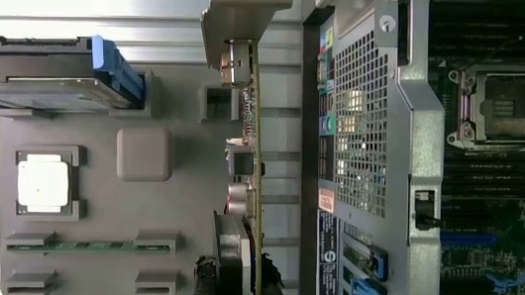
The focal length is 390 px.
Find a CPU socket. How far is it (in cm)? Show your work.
Position in the image: (496, 111)
Edges: (491, 65), (491, 149)
Size in the image = 149 - 65 = 84 px
True size ≈ 7.4 cm
Depth = focal length × true size / size in the image = 390 × 7.4 / 84 = 34.4 cm
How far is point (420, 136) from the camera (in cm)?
18.9
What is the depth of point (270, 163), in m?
0.358
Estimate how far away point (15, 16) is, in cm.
34.8
